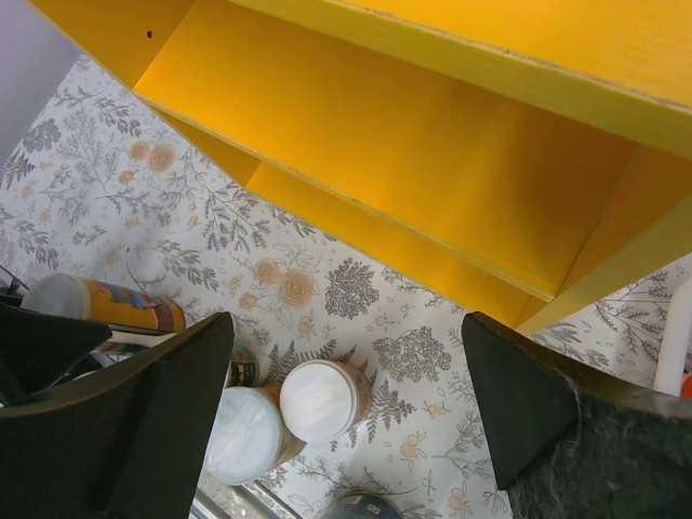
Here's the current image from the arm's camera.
Based on this photo, what's the distance between the small cans @ (321, 399) and the counter @ (411, 162) in centimeters?
20.3 centimetres
How much distance separates the camera from the counter @ (411, 162) in centimeters?
24.6 centimetres
Work out how far the surface at (94, 117) is from the camera's viewpoint. [centimeters]
58.9 centimetres
Measure the surface at (372, 203) to the surface at (571, 29), straight line. [centimeters]
16.9 centimetres
Looking at this photo, what's the depth of the small cans @ (321, 399) in centimeters?
34.3 centimetres
